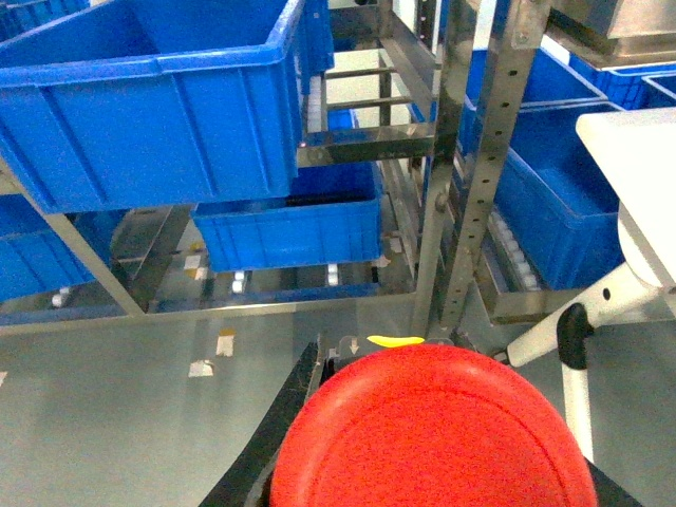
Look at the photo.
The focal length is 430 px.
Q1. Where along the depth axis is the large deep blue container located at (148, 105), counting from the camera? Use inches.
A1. About 17.0 inches.

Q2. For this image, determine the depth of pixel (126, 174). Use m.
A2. About 0.485 meters.

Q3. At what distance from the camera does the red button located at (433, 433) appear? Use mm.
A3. About 60 millimeters.

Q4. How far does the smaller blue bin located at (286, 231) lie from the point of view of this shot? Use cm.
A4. About 95.9 centimeters.

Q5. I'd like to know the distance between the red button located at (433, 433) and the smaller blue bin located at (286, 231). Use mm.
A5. About 916 millimeters.

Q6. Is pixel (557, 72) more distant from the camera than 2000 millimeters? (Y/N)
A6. N.

